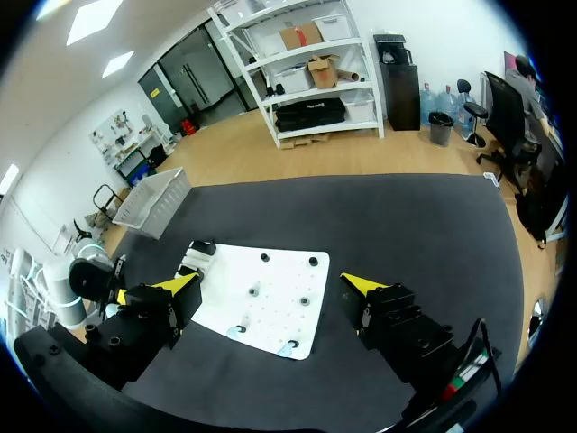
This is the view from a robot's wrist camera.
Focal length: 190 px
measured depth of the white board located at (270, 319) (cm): 23.6
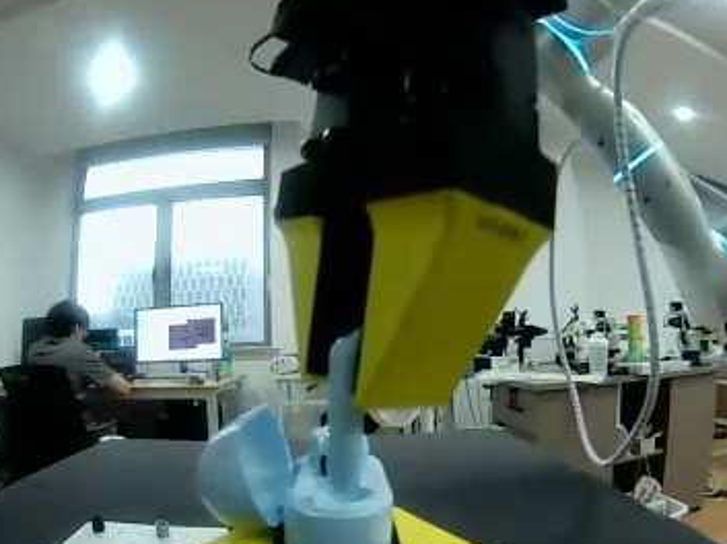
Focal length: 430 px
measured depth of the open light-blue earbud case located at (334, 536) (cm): 7.3
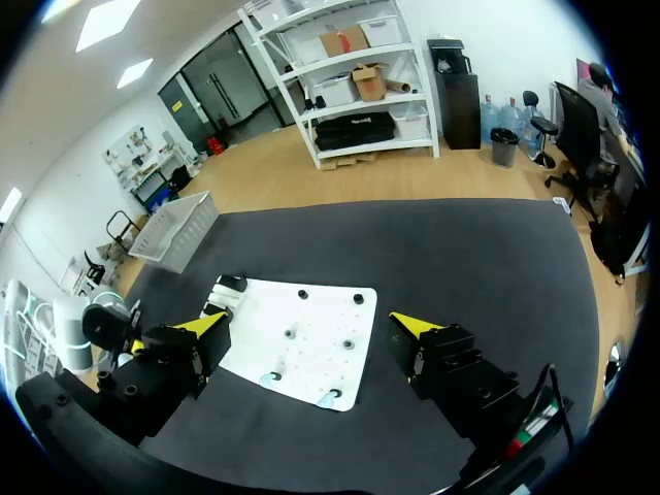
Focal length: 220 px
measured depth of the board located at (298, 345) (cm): 25.9
